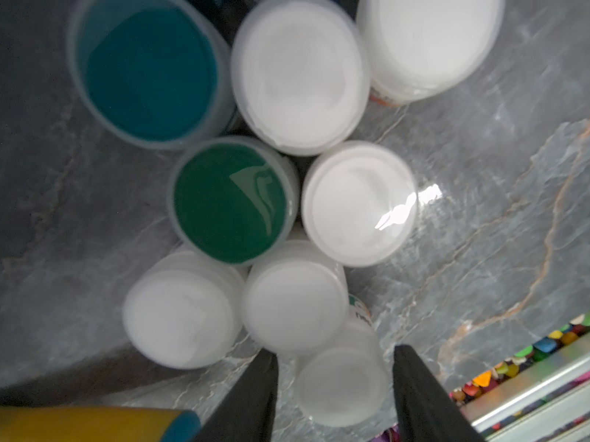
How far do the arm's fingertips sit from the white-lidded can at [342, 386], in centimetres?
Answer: 1.3
